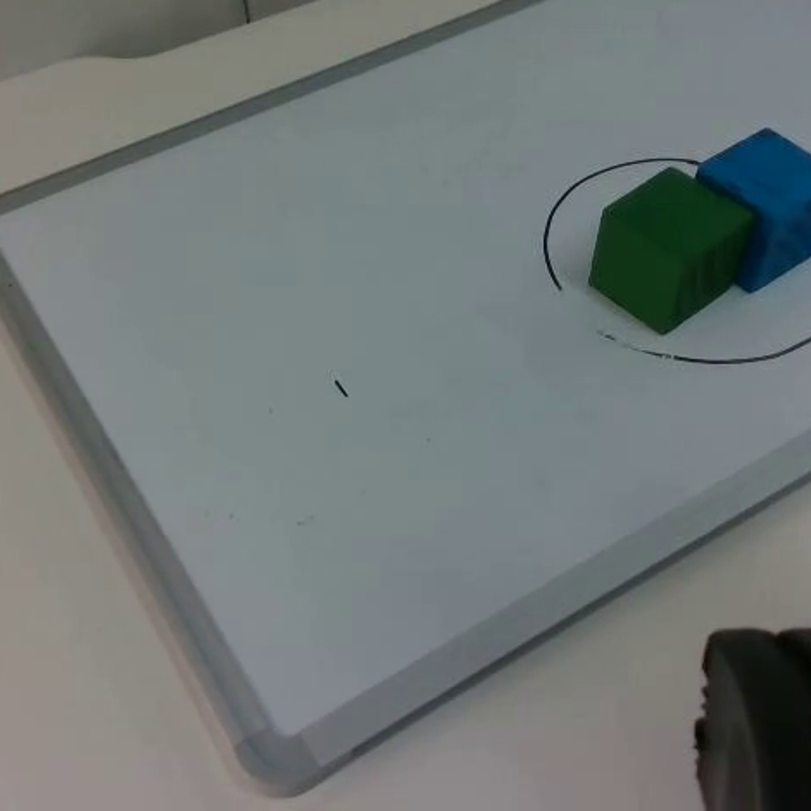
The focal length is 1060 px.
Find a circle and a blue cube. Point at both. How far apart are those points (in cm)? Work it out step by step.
Circle: at (732, 352), depth ≈ 50.5 cm
Blue cube: at (779, 201), depth ≈ 49.5 cm
Difference in the image plane ≈ 7.2 cm
Depth difference = 50.5 - 49.5 = 1.0 cm
Straight-line distance = √(difference in the image plane² + depth difference²) = √(7.2² + 1.0²) = 7.3 cm
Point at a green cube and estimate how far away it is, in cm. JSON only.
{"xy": [668, 249], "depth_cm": 48.1}
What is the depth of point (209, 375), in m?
0.52
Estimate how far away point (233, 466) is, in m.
0.48
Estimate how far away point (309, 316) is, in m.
0.54
